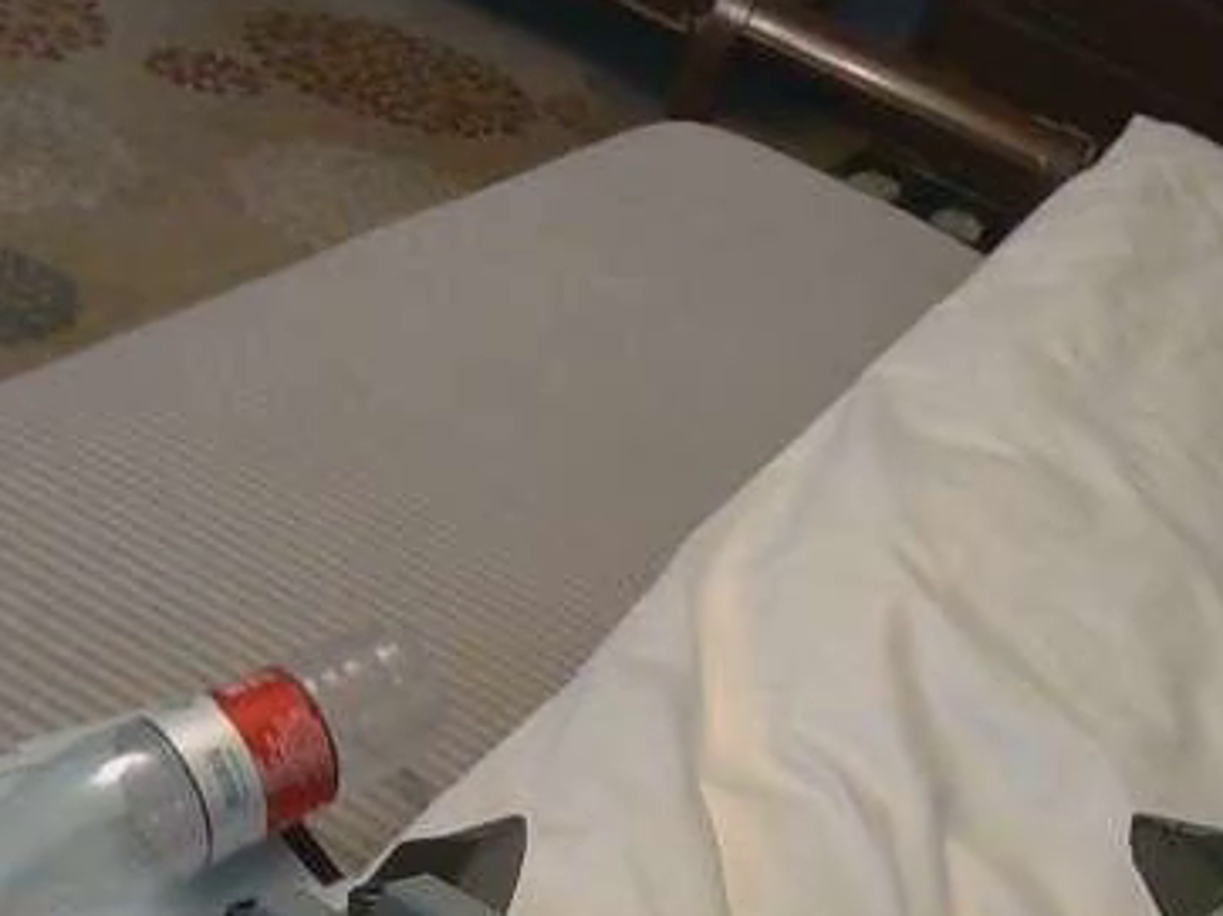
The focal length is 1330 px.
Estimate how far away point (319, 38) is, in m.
2.580
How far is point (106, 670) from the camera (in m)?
0.594
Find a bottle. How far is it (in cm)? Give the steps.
Pixel: (163, 792)
Edges: (132, 718), (195, 871)
Span in the image = √((195 - 132)² + (871 - 718)²) = 165 px
Actual span ≈ 6.1 cm
Depth = focal length × actual span / span in the image = 1330 × 6.1 / 165 = 49.2 cm
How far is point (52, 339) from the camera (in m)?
1.531
